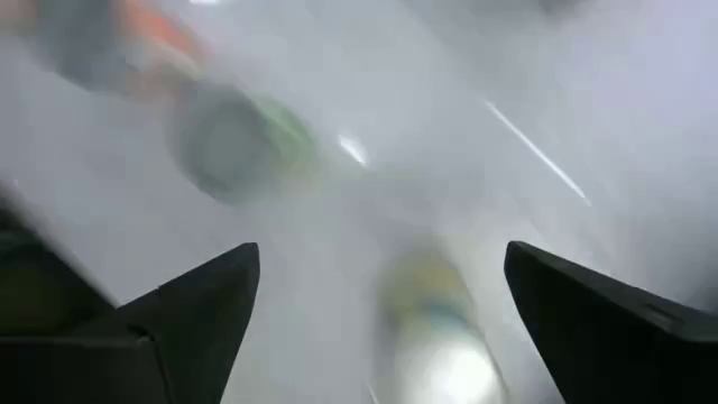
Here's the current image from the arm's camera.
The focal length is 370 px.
State the gripper-frame displacement from the fingertips to the yellowish can at <432, 326>. It needs 1.9 in right, 5.3 in down and 5.4 in forward.
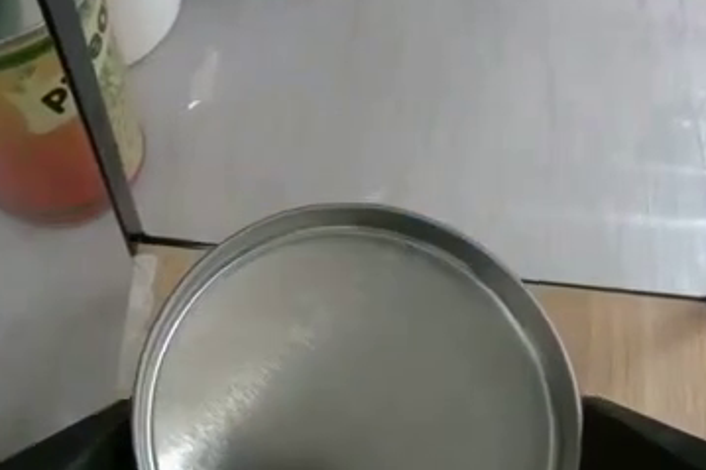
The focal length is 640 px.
State the gripper-frame displacement from the fingertips to the silver-topped can at <354, 427>. It needs 0.2 in left, 0.2 in up and 0.3 in back.
